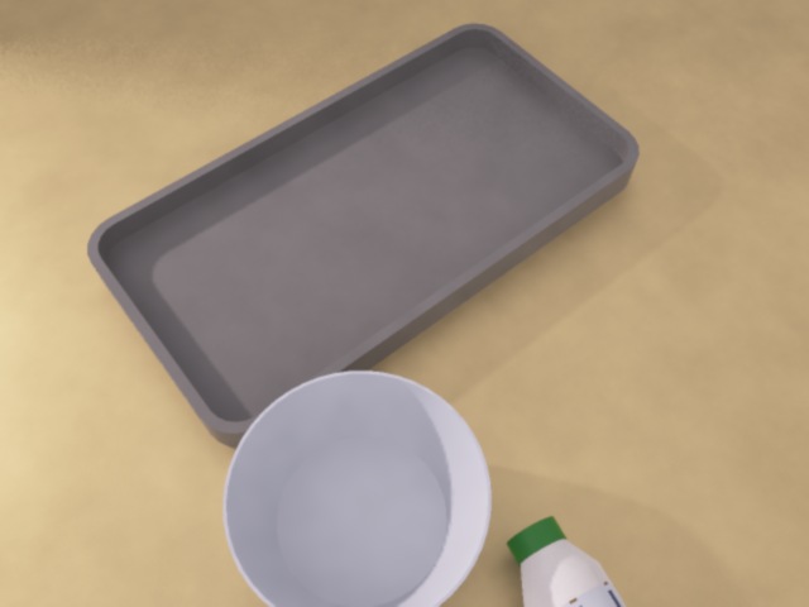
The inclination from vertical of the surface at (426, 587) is 27°.
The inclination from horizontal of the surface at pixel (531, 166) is 0°.
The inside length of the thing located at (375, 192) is 35 cm.
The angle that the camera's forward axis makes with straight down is 31°.
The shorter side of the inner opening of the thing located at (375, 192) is 18 cm.
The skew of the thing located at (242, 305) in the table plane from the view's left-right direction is 39°.
